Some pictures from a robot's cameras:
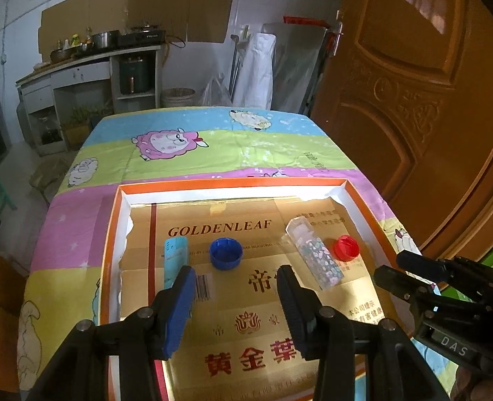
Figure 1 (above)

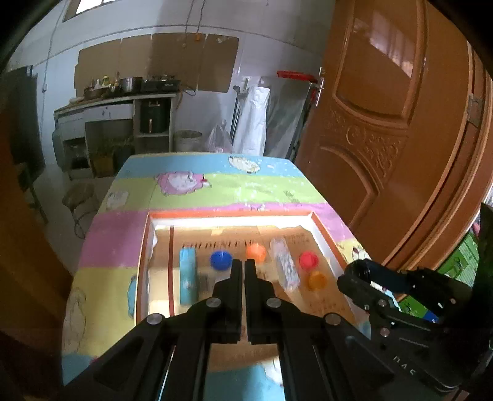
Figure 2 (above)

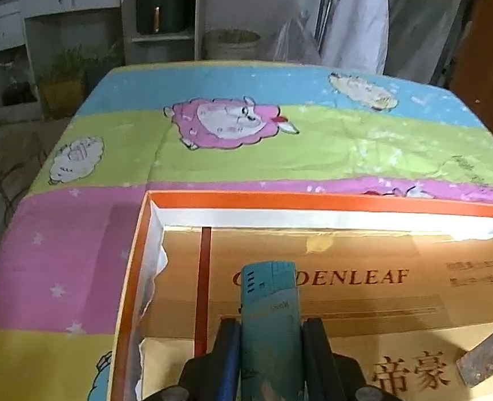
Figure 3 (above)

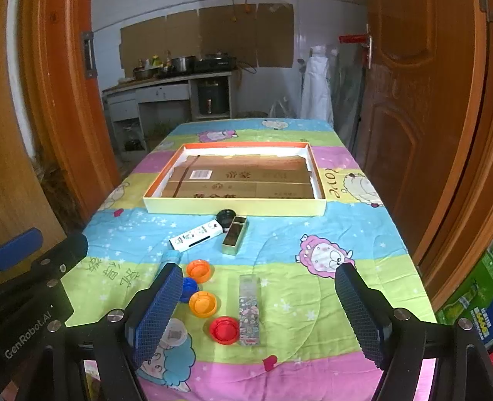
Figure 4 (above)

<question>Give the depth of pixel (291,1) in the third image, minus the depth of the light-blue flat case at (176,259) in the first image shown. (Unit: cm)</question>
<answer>149.4</answer>
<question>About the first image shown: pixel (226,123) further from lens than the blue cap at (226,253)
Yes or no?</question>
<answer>Yes.</answer>
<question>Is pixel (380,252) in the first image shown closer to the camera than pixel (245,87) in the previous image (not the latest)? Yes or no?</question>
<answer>Yes.</answer>
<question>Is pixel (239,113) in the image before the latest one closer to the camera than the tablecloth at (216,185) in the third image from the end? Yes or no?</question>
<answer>Yes.</answer>
